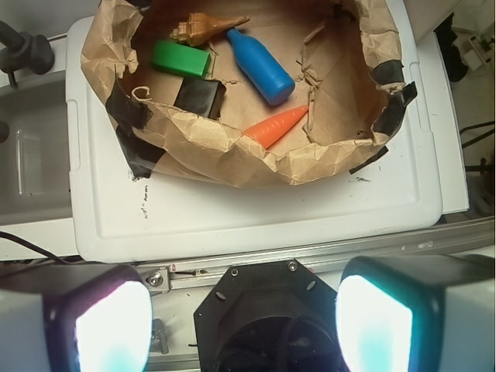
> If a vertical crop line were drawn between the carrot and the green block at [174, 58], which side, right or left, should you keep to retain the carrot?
right
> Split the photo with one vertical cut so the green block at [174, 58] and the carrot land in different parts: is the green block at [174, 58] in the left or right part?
left
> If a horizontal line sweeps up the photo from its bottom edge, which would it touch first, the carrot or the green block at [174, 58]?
the carrot
